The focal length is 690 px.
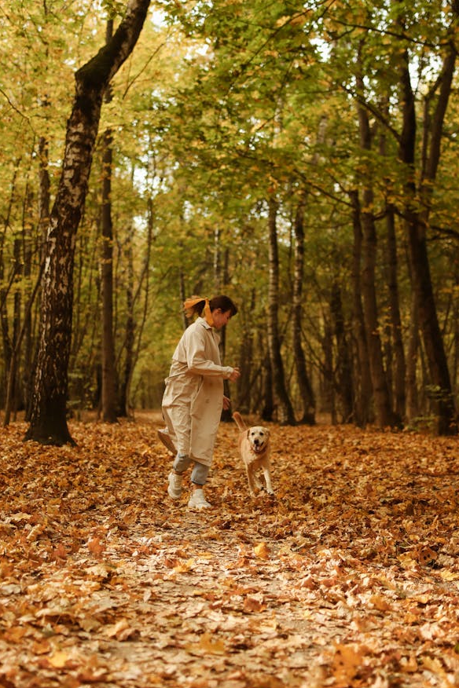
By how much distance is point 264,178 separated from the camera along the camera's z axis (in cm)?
1513

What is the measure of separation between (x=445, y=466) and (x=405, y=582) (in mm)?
6010

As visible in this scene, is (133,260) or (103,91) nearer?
(103,91)

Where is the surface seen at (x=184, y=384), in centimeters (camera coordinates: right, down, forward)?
(-49, 44, 765)

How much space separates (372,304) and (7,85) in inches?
416

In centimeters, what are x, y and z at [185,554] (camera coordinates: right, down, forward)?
(-35, 171, 574)

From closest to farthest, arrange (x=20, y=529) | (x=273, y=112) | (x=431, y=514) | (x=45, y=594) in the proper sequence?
(x=45, y=594), (x=20, y=529), (x=431, y=514), (x=273, y=112)

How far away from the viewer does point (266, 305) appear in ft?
99.6

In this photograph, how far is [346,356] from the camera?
85.0 ft

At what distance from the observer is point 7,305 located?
23635 millimetres

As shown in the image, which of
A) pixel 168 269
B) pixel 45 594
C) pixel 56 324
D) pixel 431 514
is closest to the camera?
pixel 45 594

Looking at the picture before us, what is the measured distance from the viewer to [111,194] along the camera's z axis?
66.7 feet

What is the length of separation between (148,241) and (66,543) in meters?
19.1

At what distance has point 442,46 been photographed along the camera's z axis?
13370mm

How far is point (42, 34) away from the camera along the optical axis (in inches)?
573

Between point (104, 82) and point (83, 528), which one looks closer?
point (83, 528)

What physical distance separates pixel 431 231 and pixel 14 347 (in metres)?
10.7

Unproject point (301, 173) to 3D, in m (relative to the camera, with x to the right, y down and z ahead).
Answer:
(1.65, -3.93, 15.67)

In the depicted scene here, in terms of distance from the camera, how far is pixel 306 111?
725 inches

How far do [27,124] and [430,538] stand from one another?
12861 mm

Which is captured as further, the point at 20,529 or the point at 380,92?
the point at 380,92

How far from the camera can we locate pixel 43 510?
710 cm

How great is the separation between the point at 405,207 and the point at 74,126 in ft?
24.2
